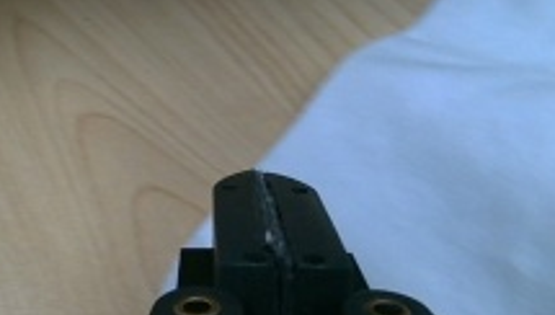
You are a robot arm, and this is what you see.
whats closer to the camera pixel <349, 280> or pixel <109, 63> Pixel <349, 280>
Is pixel <406, 114> out past 20 centimeters from the camera? No
Give the range difference of pixel <251, 83> relative to pixel <3, 197>. 2.6 centimeters
Tell me how far into the scene pixel <362, 169> sits, measured from the camera. 14.5 centimeters
For this image, determine the depth of pixel <140, 89>. 15.6 centimeters
Find the real distance, not the image one, between pixel <349, 280> and pixel <3, 197>. 9.6 centimeters
Let me check the distance from pixel <251, 83> to pixel <406, 114>. 4.3 centimeters
